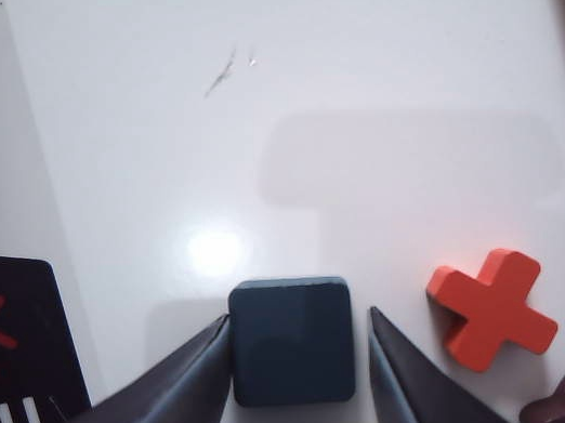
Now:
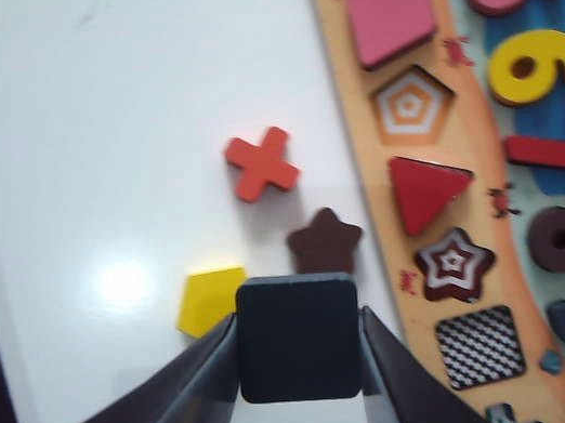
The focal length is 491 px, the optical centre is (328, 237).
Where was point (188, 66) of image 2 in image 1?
[380, 151]
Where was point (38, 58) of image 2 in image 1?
[163, 145]
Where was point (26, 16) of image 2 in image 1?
[144, 79]
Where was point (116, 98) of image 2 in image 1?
[273, 203]
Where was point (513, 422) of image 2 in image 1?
out of view
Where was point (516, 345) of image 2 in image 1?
out of view
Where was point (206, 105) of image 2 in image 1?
[404, 211]
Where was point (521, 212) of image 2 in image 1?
out of view
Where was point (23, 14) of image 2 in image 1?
[140, 76]
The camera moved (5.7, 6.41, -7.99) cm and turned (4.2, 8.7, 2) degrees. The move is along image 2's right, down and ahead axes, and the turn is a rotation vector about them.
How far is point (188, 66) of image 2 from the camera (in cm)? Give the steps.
Same point in image 1: (380, 151)
Lens distortion: small
Corrected for the turn = (380, 151) rotated by (-4.2, -8.7, -2) degrees = (303, 188)
Disparity in y = 188 - 66 = 122 px
Pixels from centre = 188 - 237 = -49 px
Depth = (focal length * move down - pixels from centre * move ahead) / disparity = (491 * 6.41 - (-49) * (-7.99)) / 122 = (3147.31 - 391.51) / 122 = 2755.8 / 122 = 22.6 cm
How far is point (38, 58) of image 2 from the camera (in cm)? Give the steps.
Same point in image 1: (163, 145)
Lens distortion: small
Corrected for the turn = (163, 145) rotated by (-4.2, -8.7, -2) degrees = (74, 184)
Disparity in y = 184 - 58 = 126 px
Pixels from centre = 184 - 237 = -53 px
Depth = (focal length * move down - pixels from centre * move ahead) / disparity = (491 * 6.41 - (-53) * (-7.99)) / 126 = (3147.31 - 423.47) / 126 = 2723.84 / 126 = 21.6 cm
